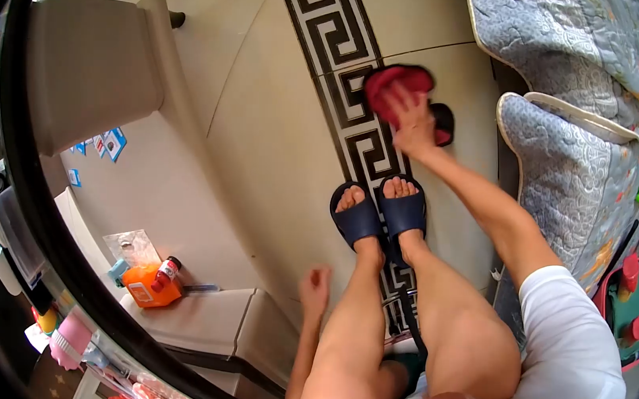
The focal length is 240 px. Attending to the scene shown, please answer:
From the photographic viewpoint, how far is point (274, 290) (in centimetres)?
57.1

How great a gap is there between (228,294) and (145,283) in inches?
9.38

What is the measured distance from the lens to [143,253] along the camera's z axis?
0.55 meters

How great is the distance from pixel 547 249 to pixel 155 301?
0.81 meters

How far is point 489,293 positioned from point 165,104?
3.262 feet

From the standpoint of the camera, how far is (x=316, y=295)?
46.8cm

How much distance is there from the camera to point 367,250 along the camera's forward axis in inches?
20.78

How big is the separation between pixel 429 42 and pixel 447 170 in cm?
38.5

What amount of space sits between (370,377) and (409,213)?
14.94 inches

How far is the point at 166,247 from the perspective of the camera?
22.62 inches

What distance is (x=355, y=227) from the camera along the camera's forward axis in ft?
1.85

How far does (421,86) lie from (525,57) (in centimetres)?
22.9

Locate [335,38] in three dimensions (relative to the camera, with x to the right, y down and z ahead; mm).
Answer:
(28, -324, 414)

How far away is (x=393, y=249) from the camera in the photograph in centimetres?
60.5

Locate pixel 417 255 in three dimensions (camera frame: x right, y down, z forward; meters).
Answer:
(0.197, 0.116, 0.459)

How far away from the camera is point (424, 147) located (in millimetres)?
416

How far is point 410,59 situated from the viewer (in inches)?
17.88

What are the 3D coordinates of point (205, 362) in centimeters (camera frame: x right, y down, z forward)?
(-23.1, 33.0, 36.9)
